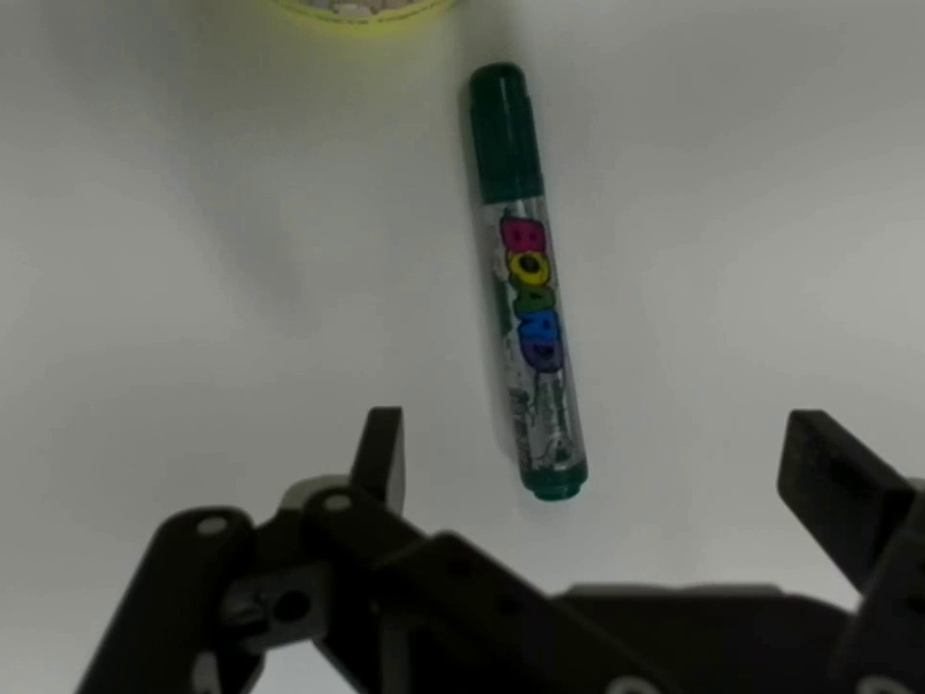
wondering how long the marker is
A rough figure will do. 5 in
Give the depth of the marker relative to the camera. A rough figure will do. 8 in
